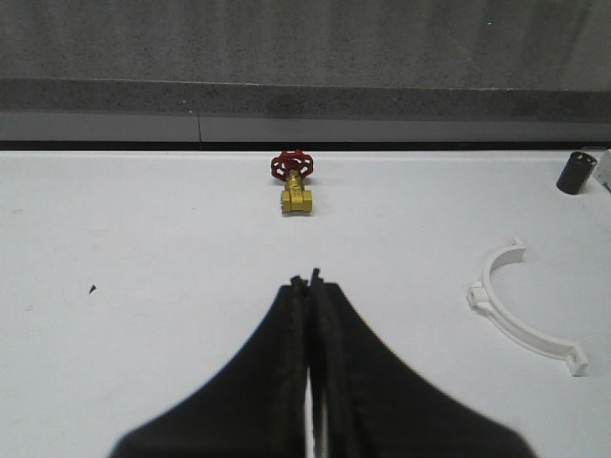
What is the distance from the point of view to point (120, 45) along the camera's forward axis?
2.036 ft

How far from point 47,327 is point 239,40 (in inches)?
17.07

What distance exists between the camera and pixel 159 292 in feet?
1.419

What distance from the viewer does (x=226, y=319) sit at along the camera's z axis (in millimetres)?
415

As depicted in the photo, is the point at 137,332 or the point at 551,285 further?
the point at 551,285

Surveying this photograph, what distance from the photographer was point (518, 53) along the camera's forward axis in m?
0.706

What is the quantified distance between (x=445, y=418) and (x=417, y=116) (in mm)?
589

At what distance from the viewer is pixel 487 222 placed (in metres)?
0.543

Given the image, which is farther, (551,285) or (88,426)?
(551,285)

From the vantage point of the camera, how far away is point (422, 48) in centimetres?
69.4

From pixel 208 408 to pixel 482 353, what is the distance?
390 millimetres

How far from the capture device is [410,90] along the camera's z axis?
23.21 inches

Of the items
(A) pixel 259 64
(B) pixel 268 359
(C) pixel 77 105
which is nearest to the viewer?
(B) pixel 268 359

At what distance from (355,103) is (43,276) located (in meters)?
0.396

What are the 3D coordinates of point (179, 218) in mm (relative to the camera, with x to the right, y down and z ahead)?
(-139, 11, 513)

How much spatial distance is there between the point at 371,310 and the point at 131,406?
0.215 m

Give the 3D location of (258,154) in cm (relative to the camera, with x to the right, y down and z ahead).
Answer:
(-6.4, -7.1, 62.0)

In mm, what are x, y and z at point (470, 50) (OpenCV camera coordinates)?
(245, -236, 705)

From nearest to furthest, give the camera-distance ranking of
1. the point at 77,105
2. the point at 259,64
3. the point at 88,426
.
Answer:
the point at 88,426 → the point at 77,105 → the point at 259,64

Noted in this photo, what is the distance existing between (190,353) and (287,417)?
34.8 centimetres

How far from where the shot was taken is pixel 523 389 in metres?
0.381

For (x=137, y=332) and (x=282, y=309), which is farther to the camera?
(x=137, y=332)

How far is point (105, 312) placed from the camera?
16.17 inches
